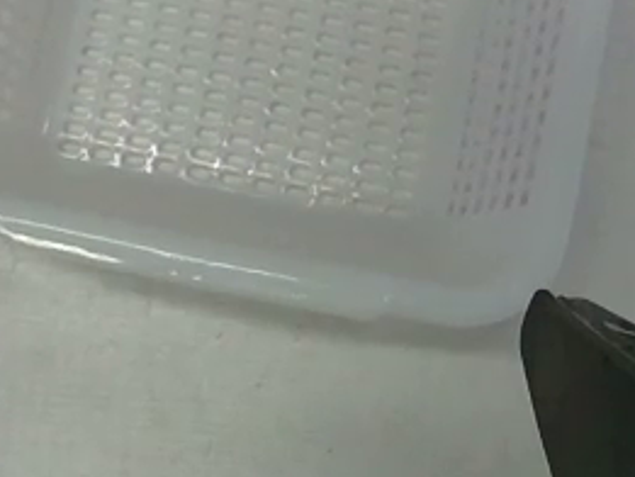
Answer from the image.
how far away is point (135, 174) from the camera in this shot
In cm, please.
~45.1 cm
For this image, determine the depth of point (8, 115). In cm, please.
~42.3 cm
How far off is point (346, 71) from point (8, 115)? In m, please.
~0.160 m
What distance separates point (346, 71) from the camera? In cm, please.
~46.0 cm
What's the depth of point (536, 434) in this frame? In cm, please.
~44.9 cm
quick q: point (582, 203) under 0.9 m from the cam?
Yes
